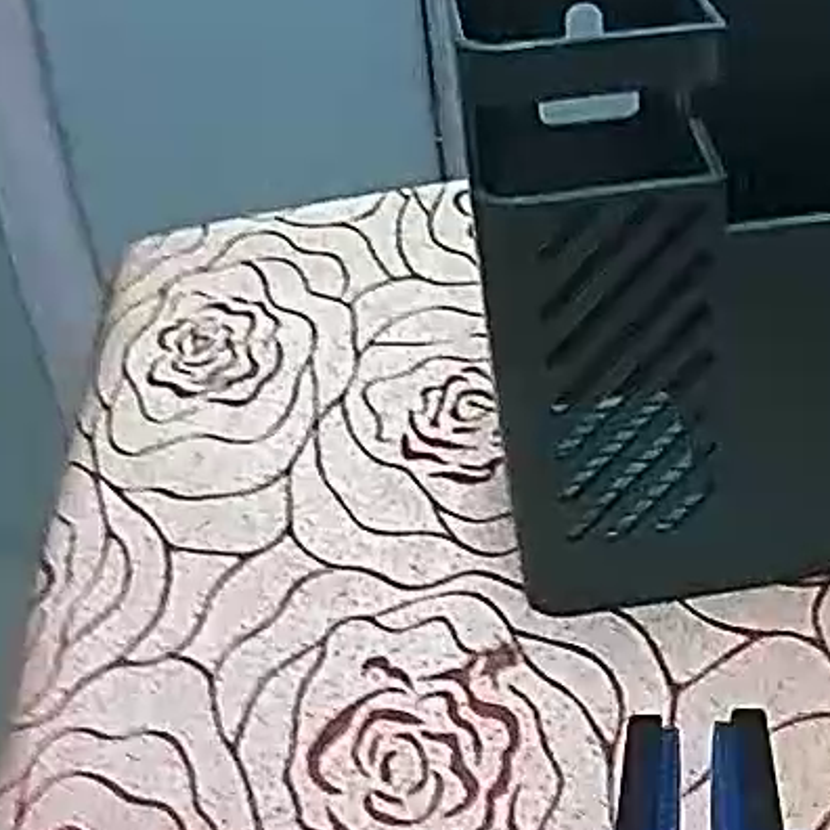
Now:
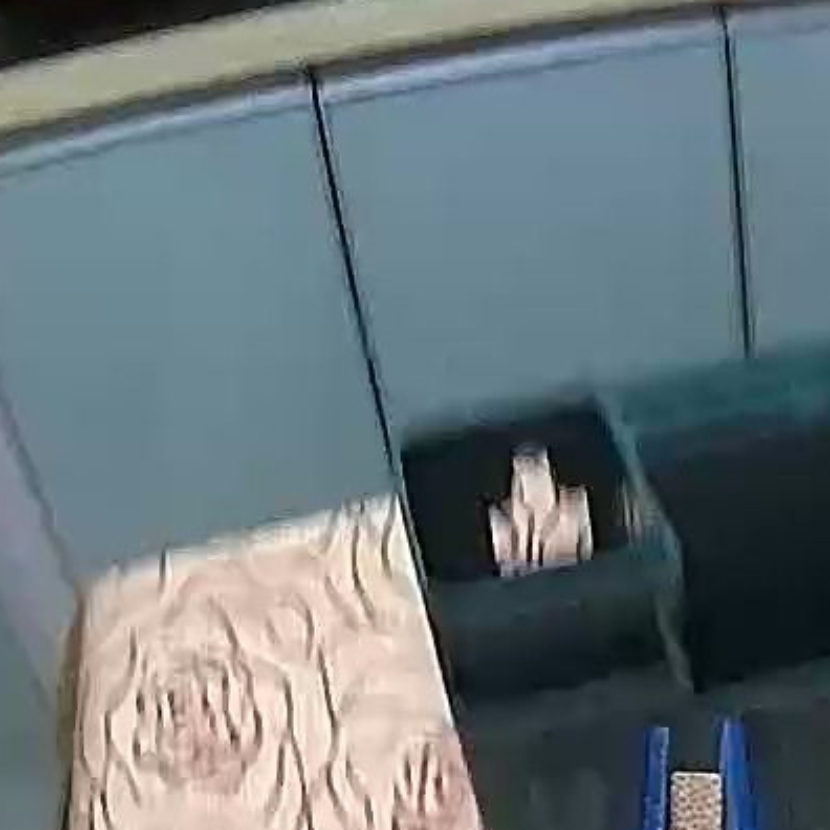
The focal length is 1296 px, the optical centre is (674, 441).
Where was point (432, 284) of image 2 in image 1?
hidden
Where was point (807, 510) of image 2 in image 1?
out of view
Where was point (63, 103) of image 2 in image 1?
out of view
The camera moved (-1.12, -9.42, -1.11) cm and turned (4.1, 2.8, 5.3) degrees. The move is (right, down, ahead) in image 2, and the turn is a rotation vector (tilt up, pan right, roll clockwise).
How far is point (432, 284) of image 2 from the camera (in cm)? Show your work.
Same point in image 1: hidden, so can't triangulate
Estimated depth ~ 117.9 cm
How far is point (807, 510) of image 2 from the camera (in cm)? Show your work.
Same point in image 1: out of view, so can't triangulate
Estimated depth ~ 34.0 cm
